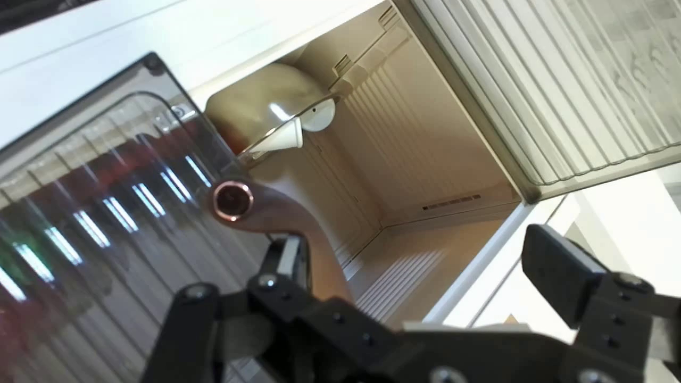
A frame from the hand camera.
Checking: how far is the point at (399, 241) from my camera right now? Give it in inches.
21 in
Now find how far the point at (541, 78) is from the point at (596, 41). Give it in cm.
4 cm
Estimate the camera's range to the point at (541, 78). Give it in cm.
27 cm
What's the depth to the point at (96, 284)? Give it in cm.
19 cm
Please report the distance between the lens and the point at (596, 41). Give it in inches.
9 in
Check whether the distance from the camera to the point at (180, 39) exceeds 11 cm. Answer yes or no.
yes
